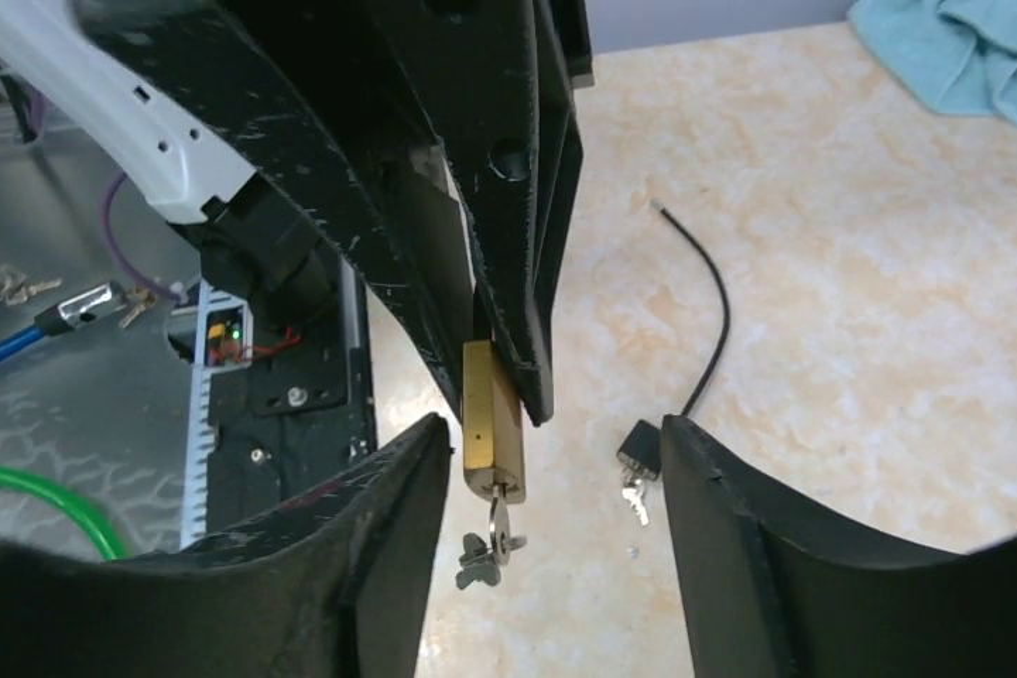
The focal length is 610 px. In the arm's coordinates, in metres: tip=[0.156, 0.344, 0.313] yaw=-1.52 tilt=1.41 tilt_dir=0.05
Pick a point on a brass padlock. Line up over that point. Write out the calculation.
Brass padlock: at (493, 445)
Going straight down, the gripper lands at: (548, 606)
Gap right in the image ≈ -0.014 m
Gap up in the image ≈ -0.009 m (as if seen from straight overhead; perspective puts the point's pixel above the landing spot)
Image right, in the arm's axes = (cos(yaw), sin(yaw)) = (cos(-1.52), sin(-1.52)) = (0.051, -0.999)
Image up, in the arm's axes = (-sin(yaw), cos(yaw)) = (0.999, 0.051)
Move = gap right · image right + gap up · image up = -0.014 · (0.051, -0.999) + (-0.009) · (0.999, 0.051) = (-0.010, 0.014) m
Target = tip + move = (0.156, 0.344) + (-0.010, 0.014) = (0.146, 0.358) m
Length of the move = √((-0.010)² + 0.014²) = 0.017 m
Lined up to begin with (within 0.02 m)? 0.017 < 0.02, so yes
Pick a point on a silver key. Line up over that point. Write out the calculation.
Silver key: at (634, 486)
Going straight down, the gripper lands at: (548, 606)
Gap right in the image ≈ 0.060 m
Gap up in the image ≈ 0.079 m
Image right, in the arm's axes = (cos(yaw), sin(yaw)) = (cos(-1.52), sin(-1.52)) = (0.051, -0.999)
Image up, in the arm's axes = (-sin(yaw), cos(yaw)) = (0.999, 0.051)
Move = gap right · image right + gap up · image up = 0.060 · (0.051, -0.999) + 0.079 · (0.999, 0.051) = (0.082, -0.056) m
Target = tip + move = (0.156, 0.344) + (0.082, -0.056) = (0.238, 0.288) m
Length of the move = √(0.082² + (-0.056)²) = 0.099 m
Lined up to begin with (within 0.02 m)? 0.099 ≥ 0.02, so no
